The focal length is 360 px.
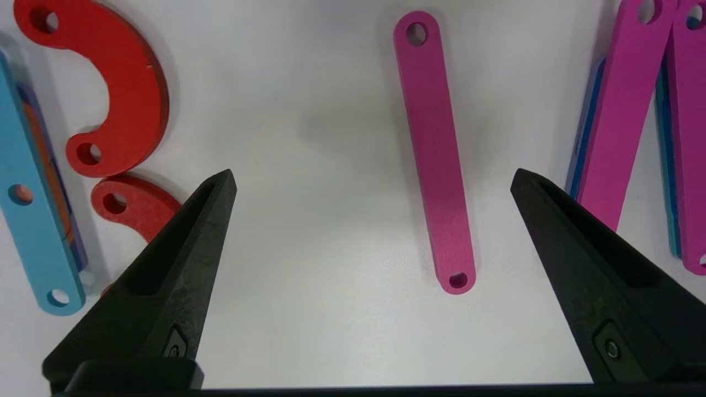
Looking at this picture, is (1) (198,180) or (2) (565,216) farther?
(1) (198,180)

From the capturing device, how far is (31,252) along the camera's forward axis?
15.5cm

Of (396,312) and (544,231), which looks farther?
(396,312)

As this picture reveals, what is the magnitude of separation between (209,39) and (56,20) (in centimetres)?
5.7

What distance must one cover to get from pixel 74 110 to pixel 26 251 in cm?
6.6

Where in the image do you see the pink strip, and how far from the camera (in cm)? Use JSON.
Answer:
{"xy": [436, 149], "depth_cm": 15.2}

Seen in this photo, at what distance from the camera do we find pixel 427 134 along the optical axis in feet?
0.494

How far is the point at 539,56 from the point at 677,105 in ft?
0.196

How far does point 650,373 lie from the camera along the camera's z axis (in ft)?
0.215

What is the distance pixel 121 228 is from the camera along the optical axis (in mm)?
166

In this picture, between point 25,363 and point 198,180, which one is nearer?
point 198,180

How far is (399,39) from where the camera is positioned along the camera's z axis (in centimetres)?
13.9

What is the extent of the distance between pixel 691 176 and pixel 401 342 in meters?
0.154

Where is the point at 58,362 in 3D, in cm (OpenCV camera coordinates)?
(-5.0, 2.9, 6.0)

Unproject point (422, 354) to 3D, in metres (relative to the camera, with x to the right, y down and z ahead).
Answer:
(0.040, 0.086, 0.193)

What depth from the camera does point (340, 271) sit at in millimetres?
176

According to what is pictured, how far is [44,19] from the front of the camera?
13.5cm

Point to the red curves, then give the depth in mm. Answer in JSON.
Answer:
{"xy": [127, 82], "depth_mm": 138}

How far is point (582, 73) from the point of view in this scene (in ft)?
0.493
